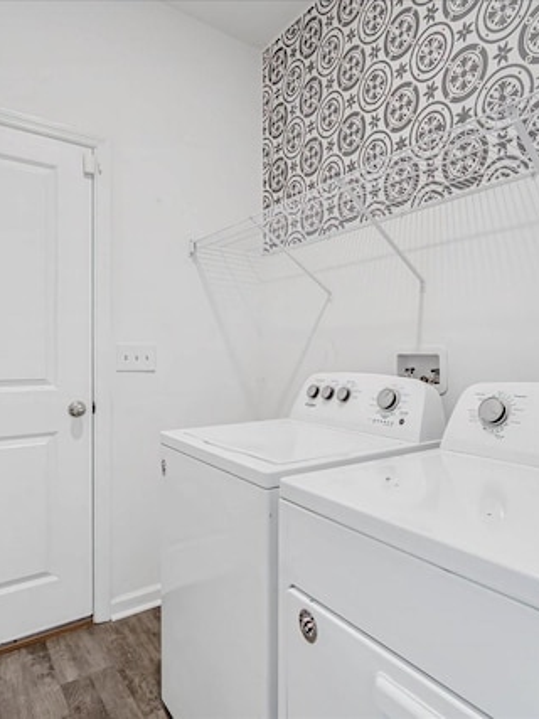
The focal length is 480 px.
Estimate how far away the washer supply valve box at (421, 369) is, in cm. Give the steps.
Edges: (396, 371), (448, 371)
Physical size ≈ 17.1 cm
Size in pixels = 448 − 396 = 52 px
Depth = focal length × physical size ÷ size in pixels = 480 × 17.1 ÷ 52 = 157.8 cm
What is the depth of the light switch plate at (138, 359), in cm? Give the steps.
Edges: (115, 357), (157, 357)
Physical size ≈ 18.2 cm
Size in pixels = 157 − 115 = 42 px
Depth = focal length × physical size ÷ size in pixels = 480 × 18.2 ÷ 42 = 208.0 cm
